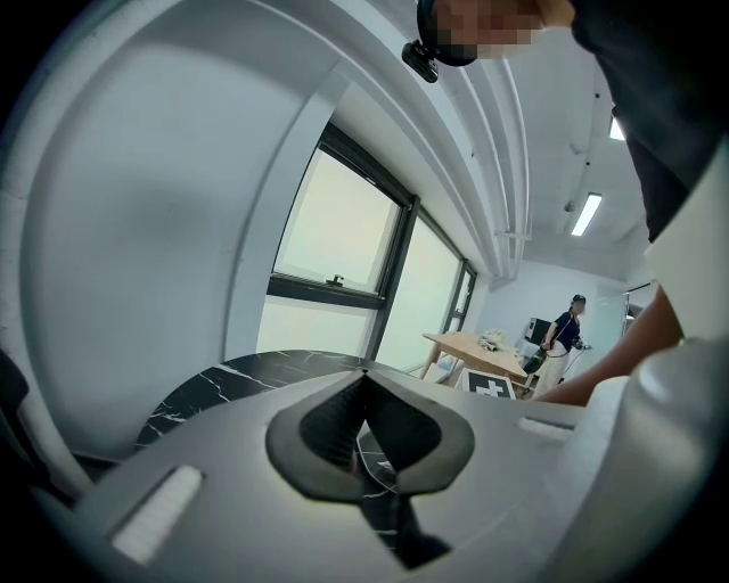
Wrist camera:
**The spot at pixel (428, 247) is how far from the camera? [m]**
Close to 1.71 m.

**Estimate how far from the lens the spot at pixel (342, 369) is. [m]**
I'd estimate 0.54 m.

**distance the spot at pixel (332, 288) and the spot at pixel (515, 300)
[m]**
About 4.05 m apart.

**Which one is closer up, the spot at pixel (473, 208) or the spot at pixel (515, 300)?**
Looks like the spot at pixel (473, 208).

